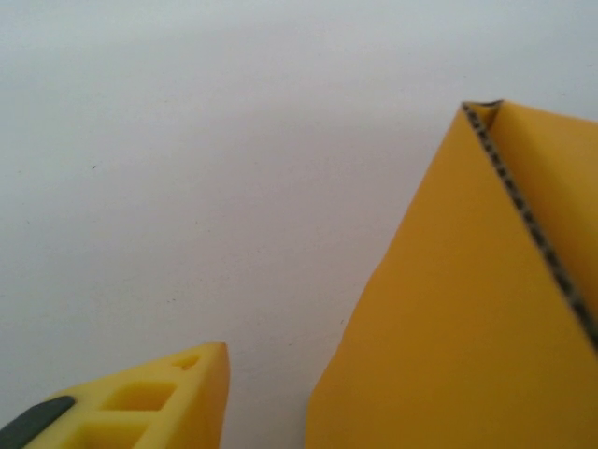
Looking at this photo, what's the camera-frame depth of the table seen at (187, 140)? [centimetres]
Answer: About 15 centimetres.
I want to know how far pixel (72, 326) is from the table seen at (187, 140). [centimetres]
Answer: Around 8 centimetres, point to point.
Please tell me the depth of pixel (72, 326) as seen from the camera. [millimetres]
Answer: 119 millimetres.
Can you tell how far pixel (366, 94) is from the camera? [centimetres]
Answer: Close to 16 centimetres.
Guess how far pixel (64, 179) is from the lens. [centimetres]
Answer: Depth: 14 centimetres.
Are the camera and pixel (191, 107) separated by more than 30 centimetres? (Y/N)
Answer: N
